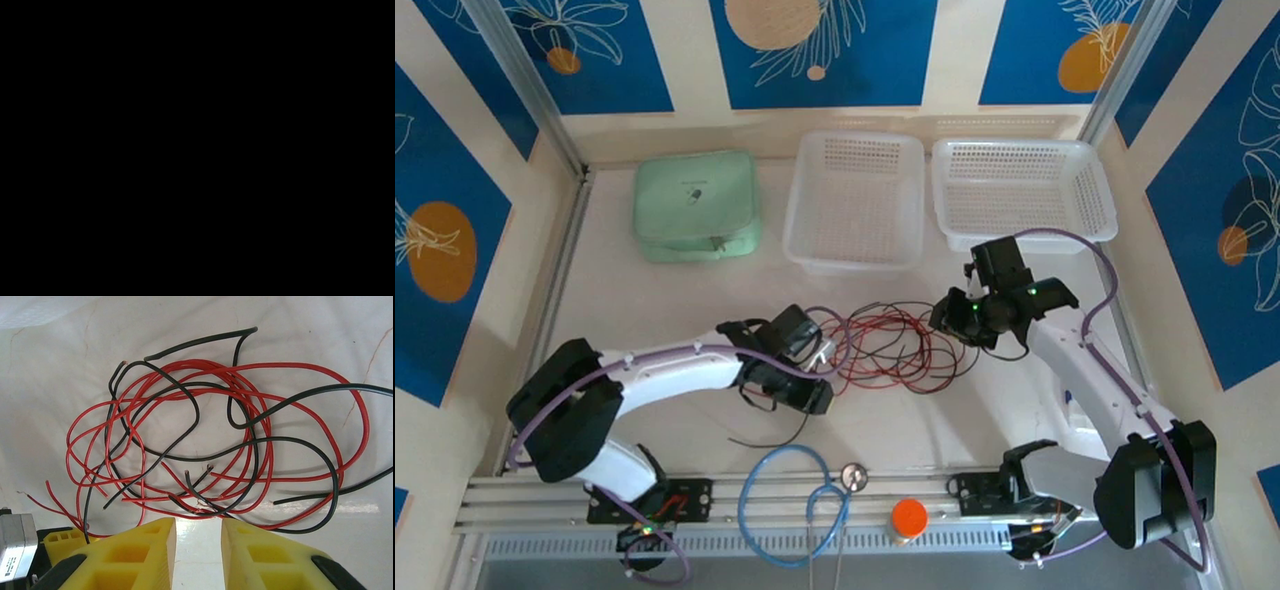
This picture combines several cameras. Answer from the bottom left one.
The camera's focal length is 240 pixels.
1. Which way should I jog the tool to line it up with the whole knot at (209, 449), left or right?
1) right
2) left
1)
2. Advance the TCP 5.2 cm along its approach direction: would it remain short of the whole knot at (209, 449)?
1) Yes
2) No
1)
